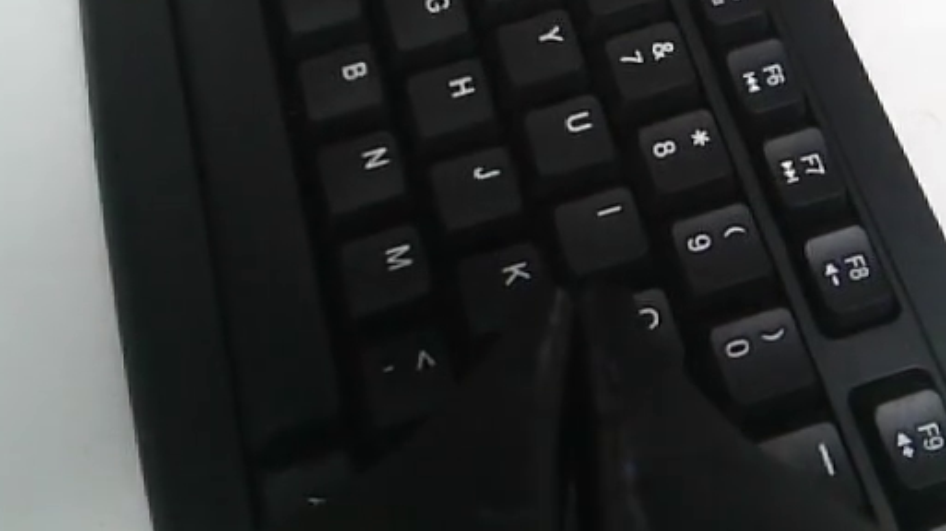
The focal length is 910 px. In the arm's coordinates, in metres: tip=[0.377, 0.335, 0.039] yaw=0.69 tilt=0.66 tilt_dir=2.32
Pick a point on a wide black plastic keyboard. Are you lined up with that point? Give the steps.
Wide black plastic keyboard: pixel (426, 15)
Spot straight below the gripper: (576, 407)
Offset right in the picture: about -0.030 m
Offset up in the picture: about 0.072 m
Picture right, in the arm's axes = (cos(yaw), sin(yaw)) = (cos(0.69), sin(0.69)) = (0.771, 0.637)
Picture up, in the arm's axes = (-sin(yaw), cos(yaw)) = (-0.637, 0.771)
Move = offset right * picture right + offset up * picture up = -0.030 * (0.771, 0.637) + 0.072 * (-0.637, 0.771) = (-0.069, 0.036) m
Goal = tip + move = (0.377, 0.335) + (-0.069, 0.036) = (0.308, 0.371) m
Length of the move = sqrt((-0.069)^2 + 0.036^2) = 0.078 m
Lined up (within 0.02 m)? 0.078 >= 0.02, so no
